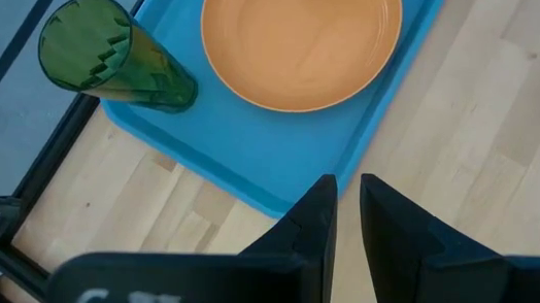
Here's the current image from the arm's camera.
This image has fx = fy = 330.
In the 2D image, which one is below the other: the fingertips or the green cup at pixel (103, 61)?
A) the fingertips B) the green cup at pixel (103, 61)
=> A
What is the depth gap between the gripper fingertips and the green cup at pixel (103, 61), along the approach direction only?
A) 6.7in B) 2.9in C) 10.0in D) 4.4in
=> C
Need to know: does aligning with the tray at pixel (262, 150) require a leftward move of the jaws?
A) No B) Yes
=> B
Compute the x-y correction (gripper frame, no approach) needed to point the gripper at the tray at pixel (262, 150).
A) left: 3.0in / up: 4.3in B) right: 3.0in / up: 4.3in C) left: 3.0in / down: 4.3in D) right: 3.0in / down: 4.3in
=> C
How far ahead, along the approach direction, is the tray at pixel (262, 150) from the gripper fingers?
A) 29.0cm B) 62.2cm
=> A
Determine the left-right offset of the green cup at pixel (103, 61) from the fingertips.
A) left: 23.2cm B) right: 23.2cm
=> A
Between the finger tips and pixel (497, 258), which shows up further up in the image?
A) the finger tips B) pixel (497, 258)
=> A
